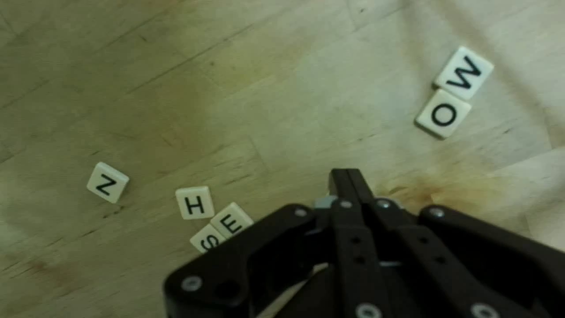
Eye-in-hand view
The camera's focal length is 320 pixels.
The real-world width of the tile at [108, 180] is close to 1.9 cm.
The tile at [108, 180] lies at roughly 18.2 cm from the camera.
